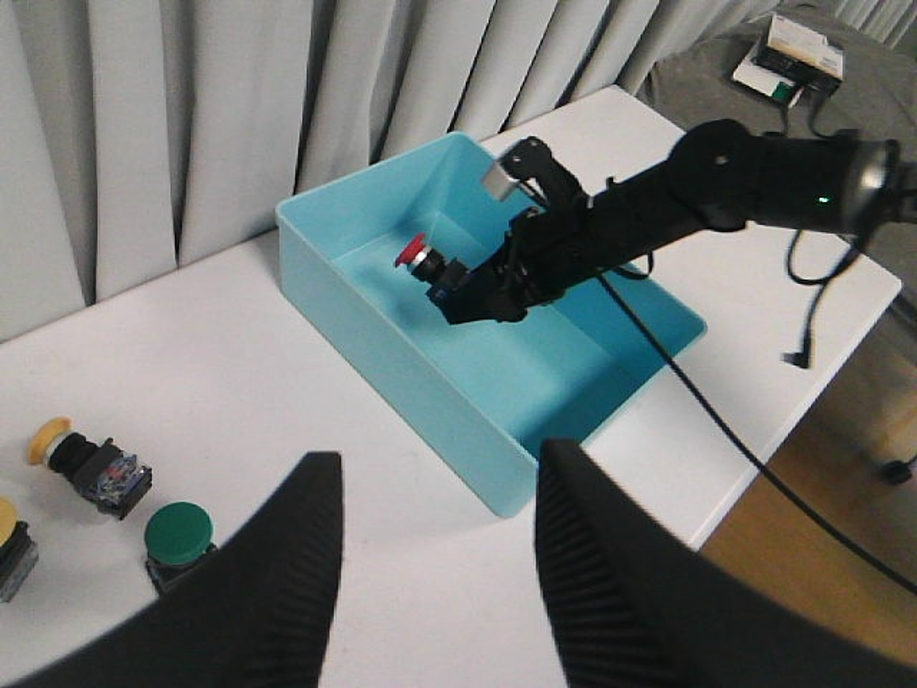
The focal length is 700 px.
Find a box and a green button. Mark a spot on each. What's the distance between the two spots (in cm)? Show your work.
Box: pixel (434, 380), depth ~ 53.1 cm
Green button: pixel (179, 529), depth ~ 42.8 cm
Offset in the image plane ~ 17.0 cm
Depth offset = 53.1 - 42.8 = 10.3 cm
Straight-line distance = sqrt(offset in the image plane**2 + depth offset**2) = sqrt(17.0**2 + 10.3**2) = 19.9 cm
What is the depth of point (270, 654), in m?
0.079
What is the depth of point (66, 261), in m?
0.548
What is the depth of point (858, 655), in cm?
6.3
